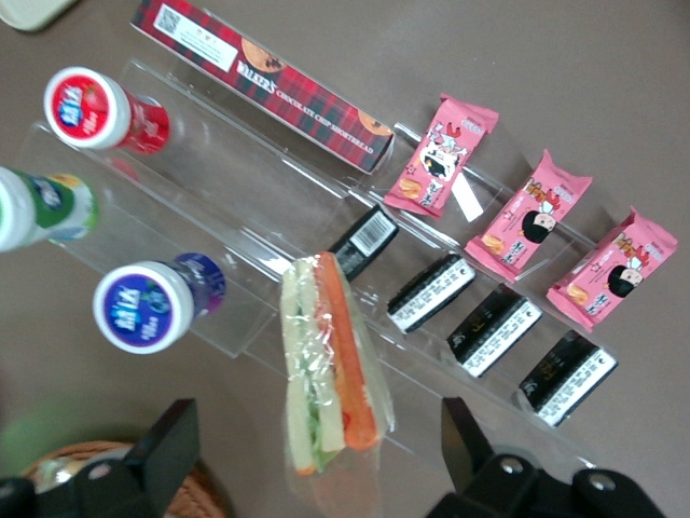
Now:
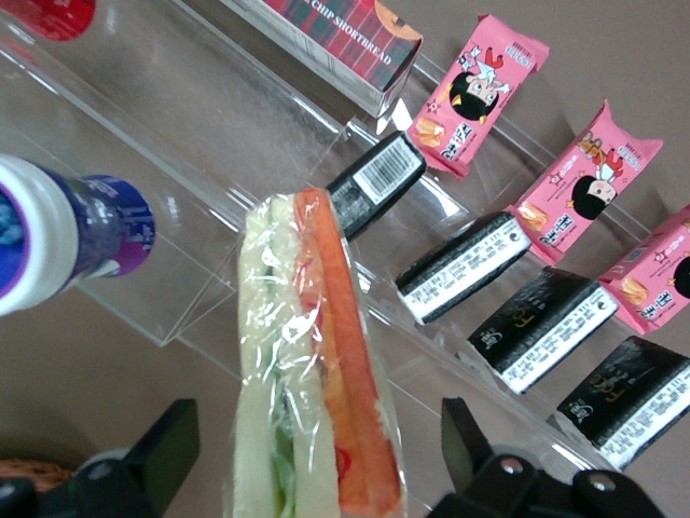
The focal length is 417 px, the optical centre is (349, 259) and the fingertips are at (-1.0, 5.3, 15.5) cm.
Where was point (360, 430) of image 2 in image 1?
[355, 402]
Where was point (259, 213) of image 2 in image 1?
[290, 274]
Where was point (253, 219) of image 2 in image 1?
[287, 277]
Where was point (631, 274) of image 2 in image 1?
[574, 282]
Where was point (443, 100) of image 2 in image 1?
[418, 164]
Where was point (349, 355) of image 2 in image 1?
[348, 361]
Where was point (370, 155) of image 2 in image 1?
[360, 224]
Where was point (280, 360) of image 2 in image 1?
[309, 366]
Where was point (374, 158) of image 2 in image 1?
[363, 225]
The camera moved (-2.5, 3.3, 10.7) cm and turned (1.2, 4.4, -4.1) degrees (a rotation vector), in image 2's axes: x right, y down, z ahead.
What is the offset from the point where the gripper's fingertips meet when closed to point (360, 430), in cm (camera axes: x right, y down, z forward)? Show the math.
Same point in image 1: (355, 402)
Lens distortion: small
Without the rotation = (355, 402) rotated by (-1.2, -4.4, 4.1) degrees = (312, 411)
Disparity in x = 312 - 360 = -48 px
Pixels from centre = 312 - 349 = -37 px
Depth = (focal length × move right - pixels from centre × move ahead) / disparity = (417 × (-2.5) - (-37) × 10.7) / (-48) = (-1042.5 - (-395.9)) / (-48) = -646.6 / (-48) = 13.5 cm
Right of the camera = (x - centre x) × depth / focal length = (360 - 349) × 13.5 / 417 = 0.4 cm
Down from the camera = (y - centre y) × depth / focal length = (430 - 259) × 13.5 / 417 = 5.5 cm
From the fingertips = (right, down, depth) - fingertips = (0.4, 5.5, 13.5) - (-1.0, 5.3, 15.5) = (1.4, 0.2, -2.0) cm
Is that point where the fingertips would close? yes
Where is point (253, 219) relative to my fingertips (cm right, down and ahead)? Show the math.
Same point in image 1: (287, 277)
Lens distortion: small
Without the rotation = (287, 277) rotated by (-1.2, -4.4, 4.1) degrees = (252, 280)
Disparity in y = 280 - 219 = 61 px
Pixels from centre = 280 - 259 = 21 px
Depth = (focal length × move down - pixels from centre × move ahead) / disparity = (417 × 3.3 - 21 × 10.7) / 61 = (1376.1 - 224.7) / 61 = 1151.4 / 61 = 18.9 cm
Right of the camera = (x - centre x) × depth / focal length = (253 - 349) × 18.9 / 417 = -4.4 cm
Down from the camera = (y - centre y) × depth / focal length = (219 - 259) × 18.9 / 417 = -1.8 cm
From the fingertips = (right, down, depth) - fingertips = (-4.4, -1.8, 18.9) - (-1.0, 5.3, 15.5) = (-3.4, -7.1, 3.4) cm
Is that point where the fingertips would close? no
